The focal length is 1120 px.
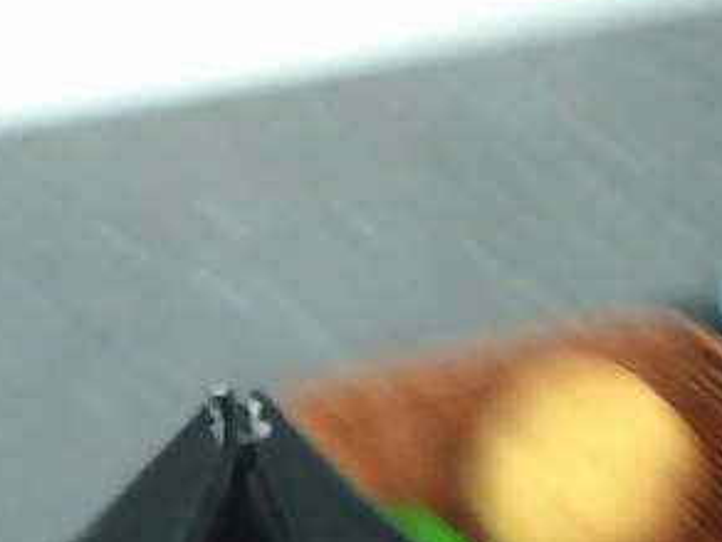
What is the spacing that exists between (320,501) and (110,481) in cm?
41.5

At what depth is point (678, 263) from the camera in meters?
0.623

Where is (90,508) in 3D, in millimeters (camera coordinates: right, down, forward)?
(-117, 103, 482)

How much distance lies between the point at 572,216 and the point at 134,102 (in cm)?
33.5

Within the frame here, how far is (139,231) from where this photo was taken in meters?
0.666

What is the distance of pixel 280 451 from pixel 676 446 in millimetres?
340

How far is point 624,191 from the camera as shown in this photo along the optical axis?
2.250 ft

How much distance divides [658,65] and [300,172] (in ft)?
0.928

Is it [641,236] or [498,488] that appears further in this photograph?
[641,236]

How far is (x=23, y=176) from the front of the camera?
2.385 ft

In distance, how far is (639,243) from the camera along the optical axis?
640mm

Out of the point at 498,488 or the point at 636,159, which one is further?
the point at 636,159

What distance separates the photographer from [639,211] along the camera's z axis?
0.667 metres

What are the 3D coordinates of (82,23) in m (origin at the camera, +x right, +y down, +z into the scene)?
(-0.199, -0.177, 0.781)

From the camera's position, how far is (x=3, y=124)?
0.789 meters

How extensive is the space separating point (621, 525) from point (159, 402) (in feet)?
0.743

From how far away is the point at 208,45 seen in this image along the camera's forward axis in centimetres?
82.4

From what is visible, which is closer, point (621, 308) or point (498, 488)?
point (498, 488)

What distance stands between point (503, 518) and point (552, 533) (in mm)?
17

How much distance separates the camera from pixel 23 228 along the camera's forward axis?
0.673 metres

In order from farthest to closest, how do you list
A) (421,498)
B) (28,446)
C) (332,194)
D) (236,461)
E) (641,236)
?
(332,194)
(641,236)
(28,446)
(421,498)
(236,461)

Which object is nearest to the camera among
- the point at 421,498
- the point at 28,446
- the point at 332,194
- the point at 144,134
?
the point at 421,498

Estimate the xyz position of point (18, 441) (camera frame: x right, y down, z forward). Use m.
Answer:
(-0.160, 0.080, 0.516)
